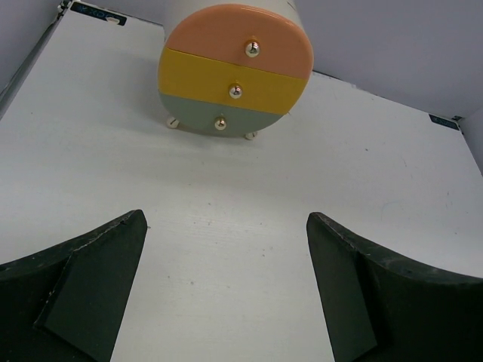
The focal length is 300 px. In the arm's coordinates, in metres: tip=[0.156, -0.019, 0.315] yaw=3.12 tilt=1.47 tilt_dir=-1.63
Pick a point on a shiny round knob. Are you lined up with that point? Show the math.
Shiny round knob: pixel (252, 49)
Where the gripper would land if lowered straight down: (154, 313)
Gap right in the image ≈ 0.056 m
Gap up in the image ≈ 0.293 m
Image right, in the arm's axes = (cos(yaw), sin(yaw)) = (cos(3.12), sin(3.12)) = (-1.000, 0.022)
Image up, in the arm's axes = (-sin(yaw), cos(yaw)) = (-0.022, -1.000)
Move = gap right × image right + gap up × image up = 0.056 × (-1.000, 0.022) + 0.293 × (-0.022, -1.000) = (-0.062, -0.292) m
Target = tip + move = (0.156, -0.019) + (-0.062, -0.292) = (0.094, -0.311) m
Distance to move = √((-0.062)² + (-0.292)²) = 0.299 m
Lined up (within 0.02 m)? 0.299 ≥ 0.02, so no
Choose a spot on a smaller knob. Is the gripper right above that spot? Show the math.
Smaller knob: pixel (220, 122)
Where the gripper would land if lowered straight down: (154, 313)
Gap right in the image ≈ 0.057 m
Gap up in the image ≈ 0.296 m
Image right, in the arm's axes = (cos(yaw), sin(yaw)) = (cos(3.12), sin(3.12)) = (-1.000, 0.022)
Image up, in the arm's axes = (-sin(yaw), cos(yaw)) = (-0.022, -1.000)
Move = gap right × image right + gap up × image up = 0.057 × (-1.000, 0.022) + 0.296 × (-0.022, -1.000) = (-0.064, -0.295) m
Target = tip + move = (0.156, -0.019) + (-0.064, -0.295) = (0.092, -0.314) m
Distance to move = √((-0.064)² + (-0.295)²) = 0.302 m
Lined up (within 0.02 m)? 0.302 ≥ 0.02, so no
